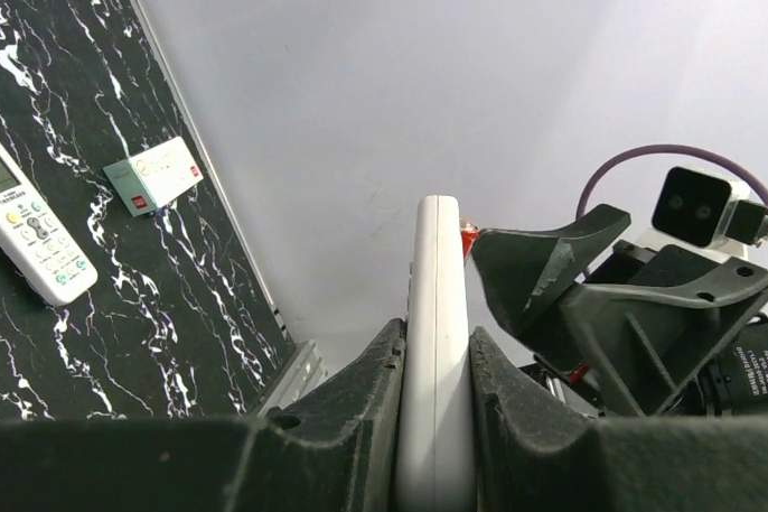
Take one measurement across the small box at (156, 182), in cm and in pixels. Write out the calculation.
Actual size ≈ 5.9 cm
Opposite edges: (144, 151), (166, 204)
Size in the image = √((166 - 144)² + (204 - 151)²) = 57 px
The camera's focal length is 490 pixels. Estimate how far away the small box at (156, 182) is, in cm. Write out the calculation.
Distance from the camera = focal length × actual size / size in the image = 490 × 5.9 / 57 = 50.7 cm
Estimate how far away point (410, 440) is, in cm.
10.0
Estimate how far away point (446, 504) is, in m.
0.09
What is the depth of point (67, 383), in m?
0.38
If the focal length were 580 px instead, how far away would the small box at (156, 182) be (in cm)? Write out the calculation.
Distance from the camera = focal length × actual size / size in the image = 580 × 5.9 / 57 = 60.0 cm
